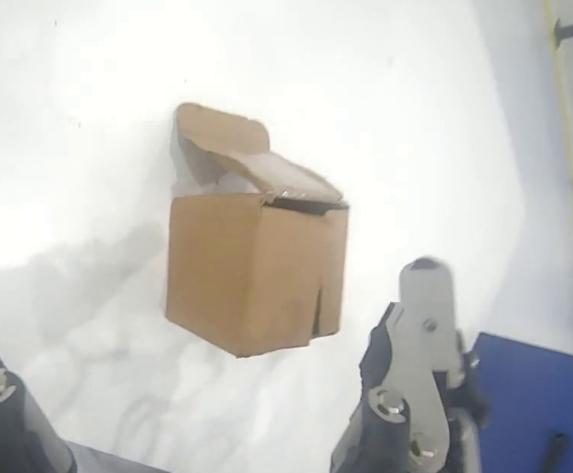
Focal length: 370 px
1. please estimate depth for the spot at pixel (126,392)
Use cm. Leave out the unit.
21.6
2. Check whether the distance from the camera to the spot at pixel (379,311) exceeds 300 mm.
Yes.
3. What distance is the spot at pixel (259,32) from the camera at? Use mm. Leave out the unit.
277
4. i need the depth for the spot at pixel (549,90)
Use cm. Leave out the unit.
290.3
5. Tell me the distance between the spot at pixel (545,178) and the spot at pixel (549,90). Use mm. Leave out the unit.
591
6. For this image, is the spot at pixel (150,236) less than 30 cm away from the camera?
Yes.
